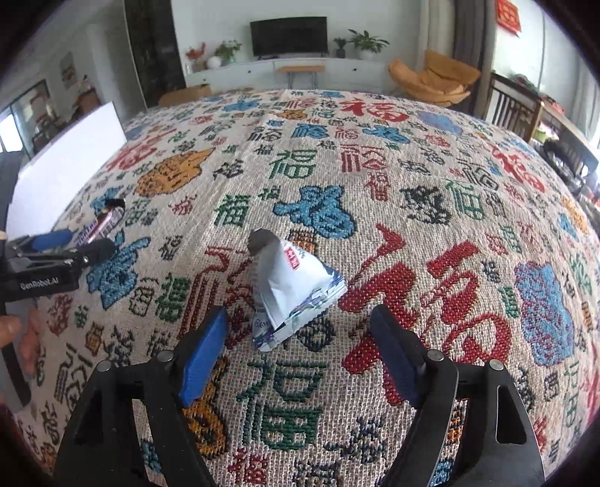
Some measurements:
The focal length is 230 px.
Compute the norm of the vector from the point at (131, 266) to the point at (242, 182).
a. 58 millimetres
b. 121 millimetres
b
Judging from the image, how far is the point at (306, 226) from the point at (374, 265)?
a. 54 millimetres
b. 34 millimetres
a
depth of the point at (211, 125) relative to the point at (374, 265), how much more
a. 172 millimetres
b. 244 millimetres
a
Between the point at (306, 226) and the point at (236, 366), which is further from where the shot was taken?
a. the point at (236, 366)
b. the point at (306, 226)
b
